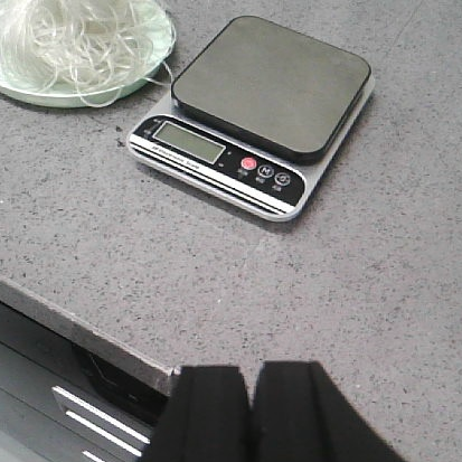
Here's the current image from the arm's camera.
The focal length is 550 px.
**Question:** Tell me how wide the kitchen scale at (253, 122) is. I need it in centimetres.
**Answer:** About 14.3 centimeters, judging by the image.

